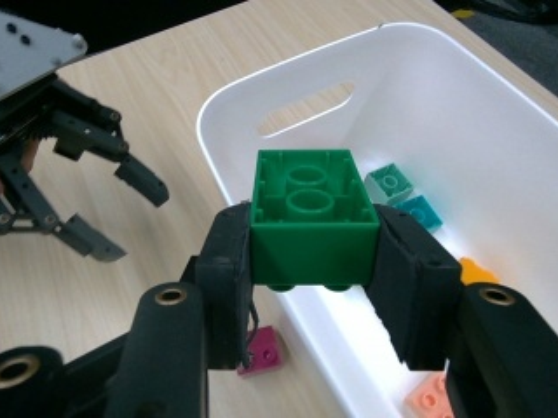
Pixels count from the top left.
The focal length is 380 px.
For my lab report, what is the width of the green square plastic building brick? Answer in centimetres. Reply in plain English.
3.0 centimetres, roughly.

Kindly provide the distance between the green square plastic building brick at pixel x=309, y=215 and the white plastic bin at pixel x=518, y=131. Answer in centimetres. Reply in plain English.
Straight line: 20.6 centimetres.

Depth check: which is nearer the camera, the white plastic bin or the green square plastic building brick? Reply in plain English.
The green square plastic building brick.

